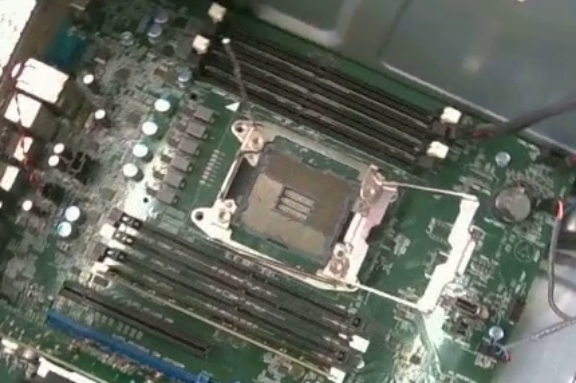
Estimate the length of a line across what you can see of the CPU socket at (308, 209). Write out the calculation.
True size ≈ 8.4 cm
Edges: (228, 175), (368, 234)
Size in the image = √((368 − 228)² + (234 − 175)²) = 152 px
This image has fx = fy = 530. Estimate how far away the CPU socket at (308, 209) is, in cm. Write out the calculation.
Depth = focal length × true size / size in the image = 530 × 8.4 / 152 = 29.3 cm
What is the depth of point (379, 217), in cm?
28.8
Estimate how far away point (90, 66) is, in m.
0.304
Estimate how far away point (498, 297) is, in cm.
29.9
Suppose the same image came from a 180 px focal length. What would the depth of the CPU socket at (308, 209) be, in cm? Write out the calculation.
Depth = focal length × true size / size in the image = 180 × 8.4 / 152 = 9.9 cm
